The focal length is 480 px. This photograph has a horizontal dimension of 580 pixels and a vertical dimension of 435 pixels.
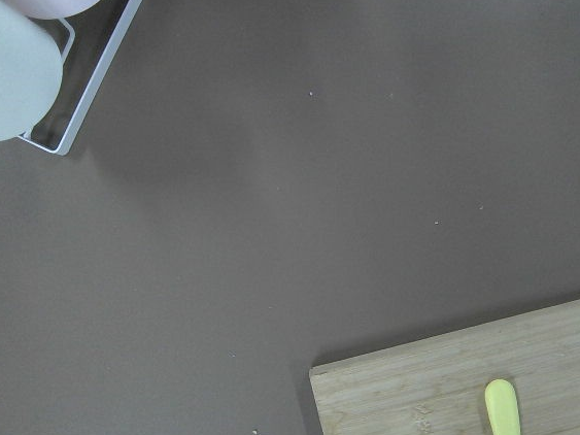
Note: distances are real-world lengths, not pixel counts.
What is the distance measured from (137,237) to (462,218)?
0.242 meters

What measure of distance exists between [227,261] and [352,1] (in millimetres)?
212

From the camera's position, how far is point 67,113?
35.4 centimetres

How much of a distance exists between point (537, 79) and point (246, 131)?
21.8 cm

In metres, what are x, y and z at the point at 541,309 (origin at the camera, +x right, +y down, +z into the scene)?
(0.183, 0.067, 0.341)

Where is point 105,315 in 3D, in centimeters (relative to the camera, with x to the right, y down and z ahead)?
(-13.8, 7.4, 35.9)

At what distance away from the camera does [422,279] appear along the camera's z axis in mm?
355

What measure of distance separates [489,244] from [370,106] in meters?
0.136

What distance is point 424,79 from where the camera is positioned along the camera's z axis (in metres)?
0.353

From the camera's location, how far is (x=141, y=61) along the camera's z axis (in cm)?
35.6

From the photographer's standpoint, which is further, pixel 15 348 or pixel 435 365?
pixel 15 348

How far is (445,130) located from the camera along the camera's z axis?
1.158 feet

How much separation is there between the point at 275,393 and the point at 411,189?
0.184 m

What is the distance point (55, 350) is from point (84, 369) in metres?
0.026

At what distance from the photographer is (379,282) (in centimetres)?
35.5

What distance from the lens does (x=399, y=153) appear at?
0.354 meters

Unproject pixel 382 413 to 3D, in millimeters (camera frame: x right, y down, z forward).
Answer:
(66, 140, 337)

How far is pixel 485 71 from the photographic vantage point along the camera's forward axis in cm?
35.2

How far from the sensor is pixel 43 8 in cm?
26.9
